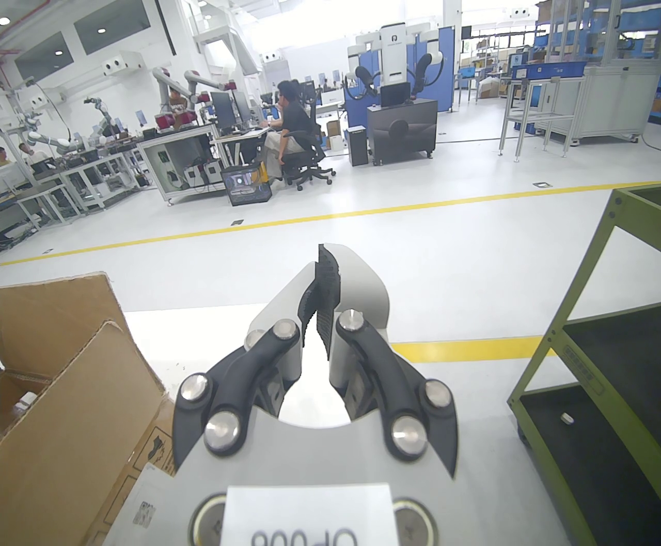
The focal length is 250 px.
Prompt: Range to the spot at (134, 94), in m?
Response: 4.790

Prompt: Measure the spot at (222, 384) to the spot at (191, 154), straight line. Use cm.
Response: 406.8

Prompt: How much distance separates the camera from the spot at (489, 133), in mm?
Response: 3529

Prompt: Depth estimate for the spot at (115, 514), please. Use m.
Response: 0.164

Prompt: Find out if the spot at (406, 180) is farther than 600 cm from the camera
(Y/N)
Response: N.

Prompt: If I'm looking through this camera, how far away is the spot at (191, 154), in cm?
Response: 337.3

